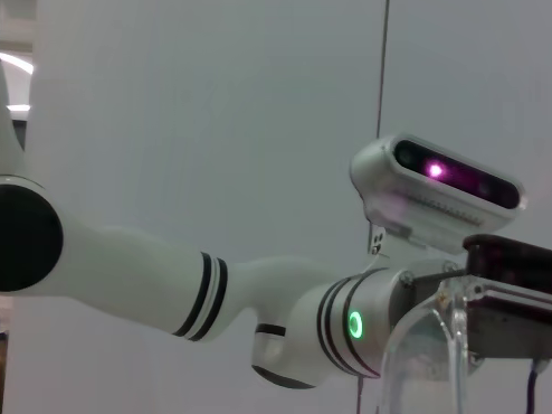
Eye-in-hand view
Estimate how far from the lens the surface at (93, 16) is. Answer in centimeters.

81.4 centimeters

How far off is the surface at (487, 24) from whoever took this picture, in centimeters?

84.1 centimeters

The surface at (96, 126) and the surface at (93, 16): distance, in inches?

5.4 inches

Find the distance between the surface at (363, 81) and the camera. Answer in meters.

0.822 meters

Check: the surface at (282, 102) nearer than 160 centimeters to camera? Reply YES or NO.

YES

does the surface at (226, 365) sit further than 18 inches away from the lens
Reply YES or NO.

YES

